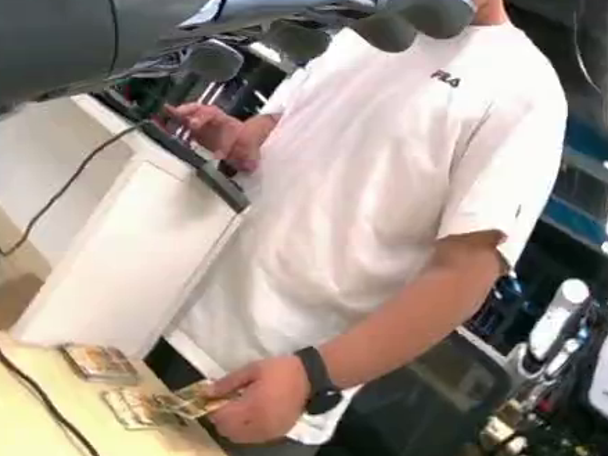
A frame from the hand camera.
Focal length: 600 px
Input: Check whether the distance from the camera to the spot at (x=340, y=218) exceeds 50 cm. (Y/N)
Output: Y.
Input: I want to know how far the spot at (x=378, y=270) is from the camera. Round it.
Output: 76 cm.
Input: Has the spot at (x=367, y=287) got more than 180 cm of space between it and the camera? (Y/N)
Output: N.
